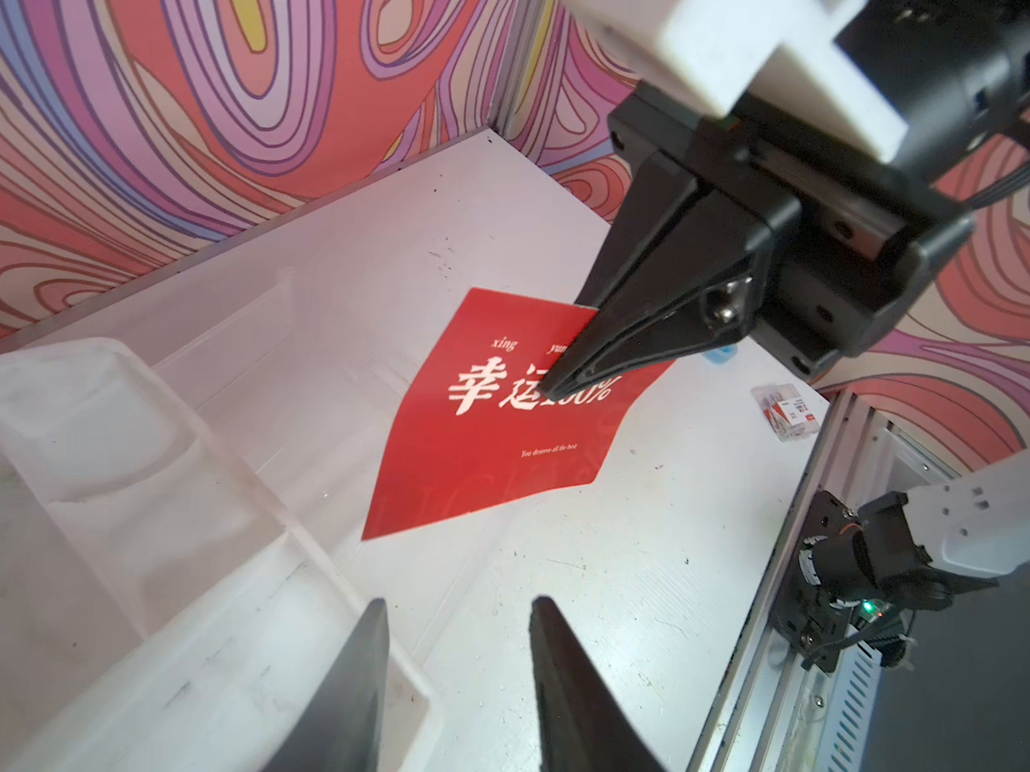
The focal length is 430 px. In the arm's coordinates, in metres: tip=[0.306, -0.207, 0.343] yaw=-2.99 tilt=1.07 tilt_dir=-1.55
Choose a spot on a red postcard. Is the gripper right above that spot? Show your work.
Red postcard: pixel (486, 443)
Going straight down, the gripper lands at: (375, 667)
Gap right in the image ≈ 0.022 m
Gap up in the image ≈ 0.067 m
Image right, in the arm's axes = (cos(yaw), sin(yaw)) = (cos(-2.99), sin(-2.99)) = (-0.989, -0.151)
Image up, in the arm's axes = (-sin(yaw), cos(yaw)) = (0.151, -0.989)
Move = gap right × image right + gap up × image up = 0.022 × (-0.989, -0.151) + 0.067 × (0.151, -0.989) = (-0.012, -0.070) m
Goal = tip + move = (0.306, -0.207) + (-0.012, -0.070) = (0.294, -0.277) m
Length of the move = √((-0.012)² + (-0.070)²) = 0.071 m
Lined up (within 0.02 m)? 0.071 ≥ 0.02, so no
